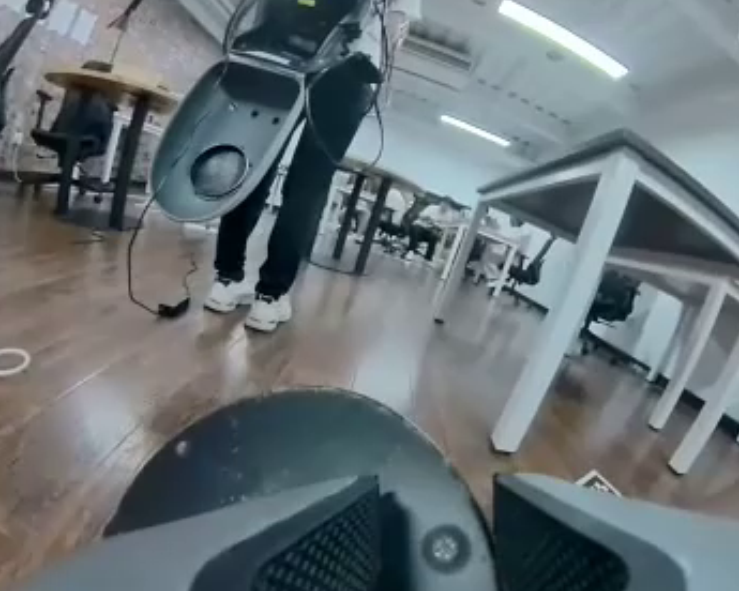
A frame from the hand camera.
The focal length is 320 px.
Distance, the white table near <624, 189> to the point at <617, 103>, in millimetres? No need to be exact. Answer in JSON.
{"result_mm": 3732}
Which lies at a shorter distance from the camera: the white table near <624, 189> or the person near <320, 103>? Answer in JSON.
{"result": "white table"}
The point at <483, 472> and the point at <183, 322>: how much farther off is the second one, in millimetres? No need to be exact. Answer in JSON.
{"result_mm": 325}
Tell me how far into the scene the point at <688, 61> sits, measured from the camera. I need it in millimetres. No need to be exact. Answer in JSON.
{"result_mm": 1603}
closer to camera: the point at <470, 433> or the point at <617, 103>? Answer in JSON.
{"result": "point at <470, 433>"}
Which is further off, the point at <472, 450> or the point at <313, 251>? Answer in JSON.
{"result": "point at <313, 251>"}
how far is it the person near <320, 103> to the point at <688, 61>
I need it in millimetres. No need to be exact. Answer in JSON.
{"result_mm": 3251}
